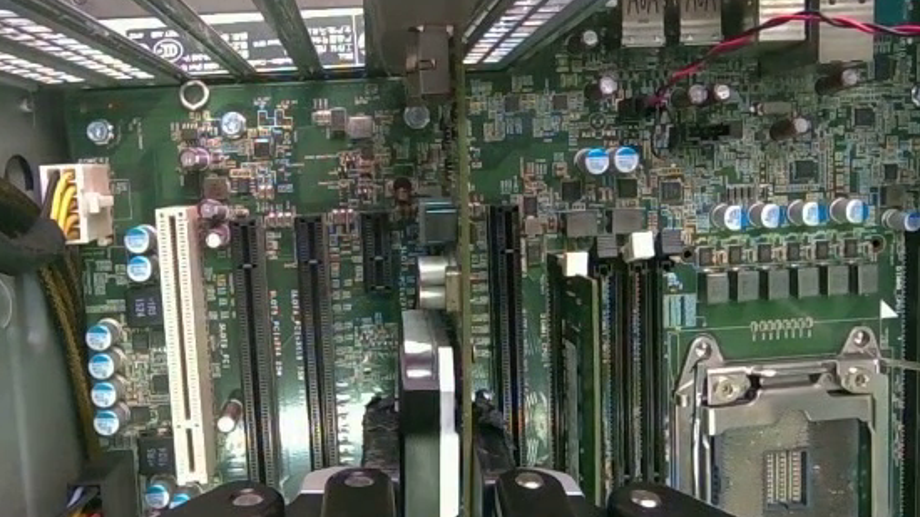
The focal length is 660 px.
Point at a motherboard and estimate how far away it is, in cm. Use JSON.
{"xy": [686, 293], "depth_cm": 21.9}
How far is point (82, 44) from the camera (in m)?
0.15
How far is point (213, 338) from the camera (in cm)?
21.3
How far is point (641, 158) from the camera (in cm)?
21.6
